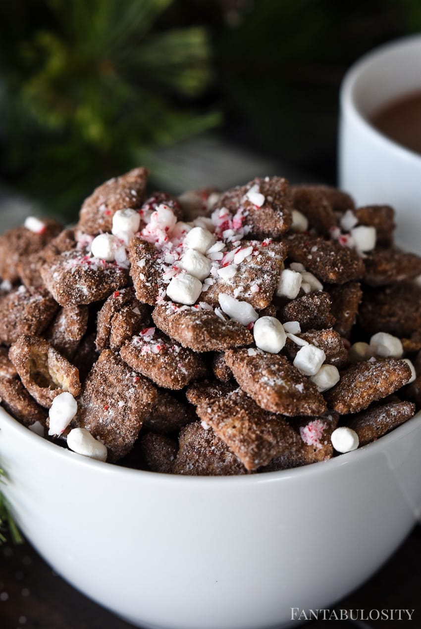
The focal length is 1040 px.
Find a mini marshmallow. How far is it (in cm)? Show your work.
Location: (62, 413)
Edges: (53, 434), (69, 393)
Apparent size = sqrt((69 - 53)**2 + (434 - 393)**2) = 44 px
True size ~ 1.0 cm
Depth = focal length * true size / apparent size = 1040 * 1.0 / 44 = 23.6 cm
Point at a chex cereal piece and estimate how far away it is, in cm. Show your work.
Location: (115, 404)
Edges: (113, 352), (115, 460)
Apparent size = sqrt((115 - 113)**2 + (460 - 352)**2) = 108 px
True size ~ 2.5 cm
Depth = focal length * true size / apparent size = 1040 * 2.5 / 108 = 24.1 cm
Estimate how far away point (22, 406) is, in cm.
24.6
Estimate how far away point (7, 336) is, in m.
0.262
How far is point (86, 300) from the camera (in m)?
0.250
